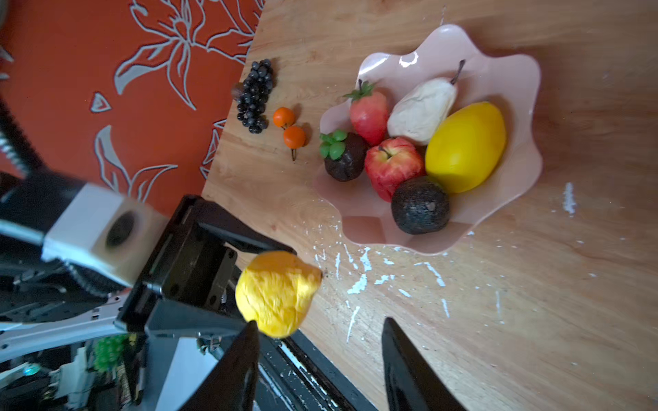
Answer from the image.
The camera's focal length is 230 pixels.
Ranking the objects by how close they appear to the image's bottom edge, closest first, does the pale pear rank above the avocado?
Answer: No
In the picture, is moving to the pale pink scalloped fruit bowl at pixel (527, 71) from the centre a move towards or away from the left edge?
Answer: Away from
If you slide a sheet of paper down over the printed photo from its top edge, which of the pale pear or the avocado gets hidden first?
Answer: The pale pear
